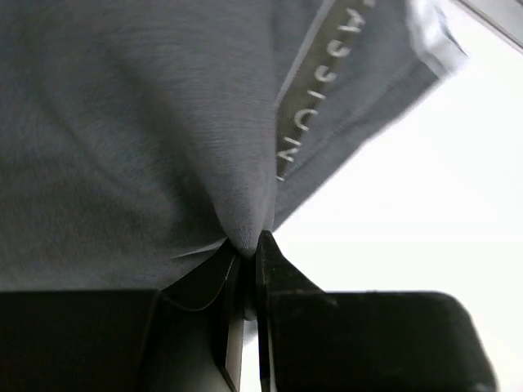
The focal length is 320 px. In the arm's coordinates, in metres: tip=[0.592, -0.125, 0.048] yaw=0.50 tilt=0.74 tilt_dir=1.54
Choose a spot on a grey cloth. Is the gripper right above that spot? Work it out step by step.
Grey cloth: at (148, 139)
Where the gripper would land: (239, 225)
Error right in the image ≈ -0.038 m
Error up in the image ≈ 0.045 m
Image right, in the arm's axes = (cos(yaw), sin(yaw)) = (cos(0.50), sin(0.50)) = (0.878, 0.479)
Image up, in the arm's axes = (-sin(yaw), cos(yaw)) = (-0.479, 0.878)
Move = error right × image right + error up × image up = -0.038 × (0.878, 0.479) + 0.045 × (-0.479, 0.878) = (-0.055, 0.021) m
Goal = tip + move = (0.592, -0.125) + (-0.055, 0.021) = (0.537, -0.104) m
Length of the move = √((-0.055)² + 0.021²) = 0.059 m
Lined up (within 0.02 m)? 0.059 ≥ 0.02, so no
